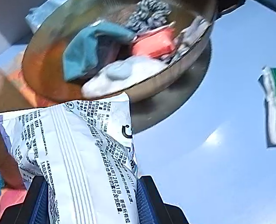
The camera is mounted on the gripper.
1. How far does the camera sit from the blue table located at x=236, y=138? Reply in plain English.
As far as I can tell, the blue table located at x=236, y=138 is 9.9 in from the camera.
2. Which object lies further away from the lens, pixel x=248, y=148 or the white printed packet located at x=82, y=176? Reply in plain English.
Of pixel x=248, y=148 and the white printed packet located at x=82, y=176, the one sitting further away is pixel x=248, y=148.
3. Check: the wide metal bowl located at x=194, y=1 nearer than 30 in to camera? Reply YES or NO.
YES
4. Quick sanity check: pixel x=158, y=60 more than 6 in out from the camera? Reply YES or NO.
YES
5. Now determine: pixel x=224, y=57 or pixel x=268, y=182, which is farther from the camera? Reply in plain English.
Comparing pixel x=268, y=182 and pixel x=224, y=57, the more distant object is pixel x=224, y=57.
